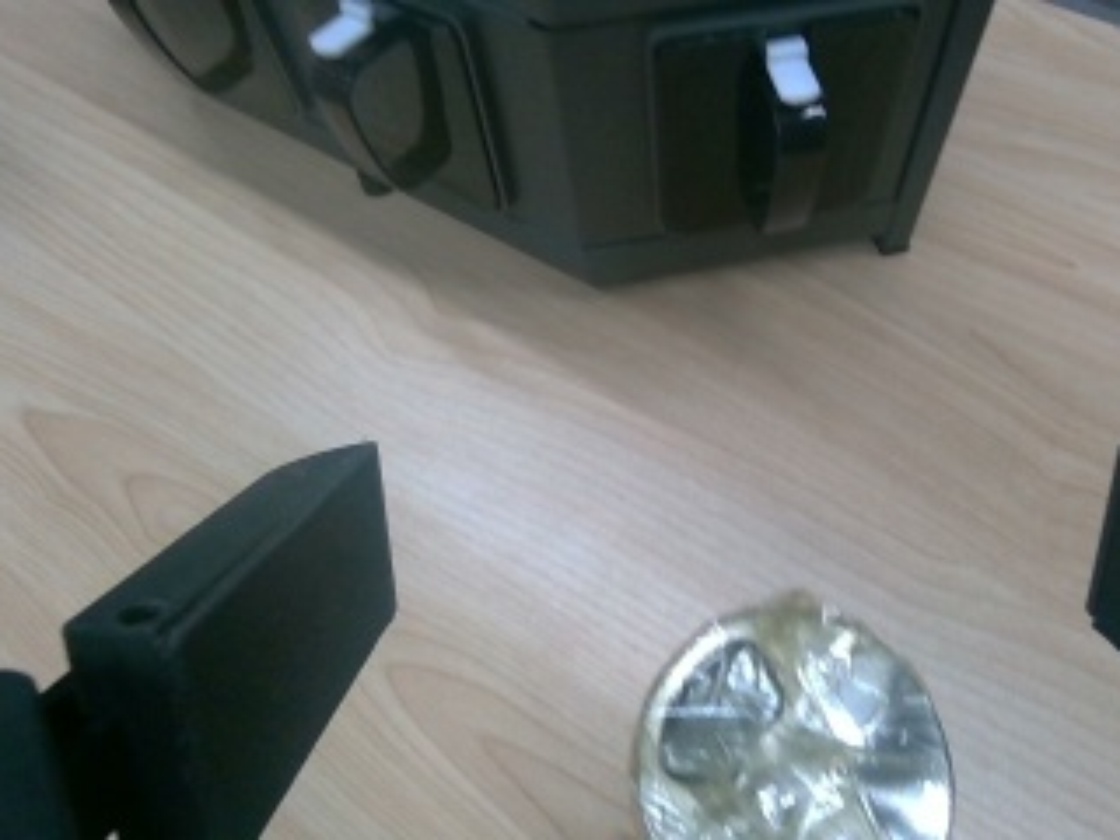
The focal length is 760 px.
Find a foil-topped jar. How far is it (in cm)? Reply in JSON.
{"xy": [792, 736], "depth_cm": 12.5}
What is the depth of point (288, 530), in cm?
7.2
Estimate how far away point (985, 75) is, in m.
0.385
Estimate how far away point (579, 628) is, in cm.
24.1
